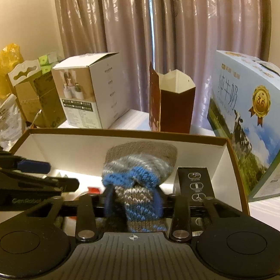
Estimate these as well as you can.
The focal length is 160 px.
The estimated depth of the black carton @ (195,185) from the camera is 186 mm.
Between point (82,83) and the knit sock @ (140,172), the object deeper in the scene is point (82,83).
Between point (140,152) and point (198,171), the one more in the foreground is point (140,152).
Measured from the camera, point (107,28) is 884 mm away.
